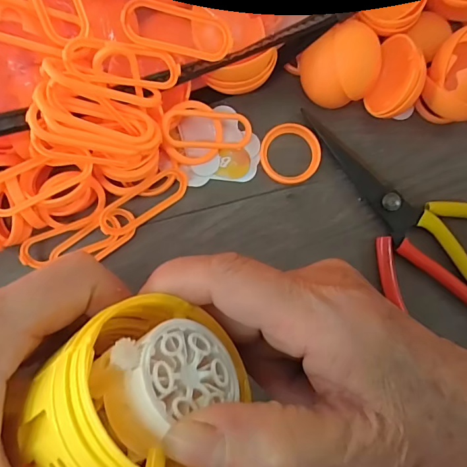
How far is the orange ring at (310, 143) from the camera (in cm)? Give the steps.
Edges: (259, 154), (321, 154)
True span ≈ 3.6 cm
Span in the image = 321 - 259 = 62 px
Focal length ≈ 410 px
Distance = focal length · true span / span in the image = 410 · 3.6 / 62 = 23.8 cm
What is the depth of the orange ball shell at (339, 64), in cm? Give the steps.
Edges: (343, 21), (342, 106)
True span ≈ 4.7 cm
Span in the image = √((343 - 342)² + (106 - 21)²) = 85 px
Distance = focal length · true span / span in the image = 410 · 4.7 / 85 = 22.7 cm
